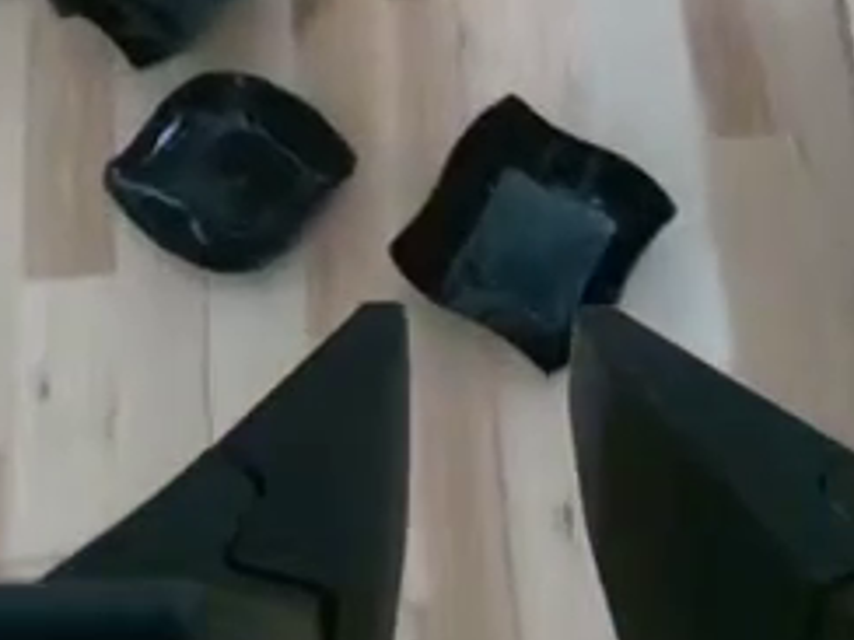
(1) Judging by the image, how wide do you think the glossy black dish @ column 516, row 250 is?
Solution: 8 centimeters
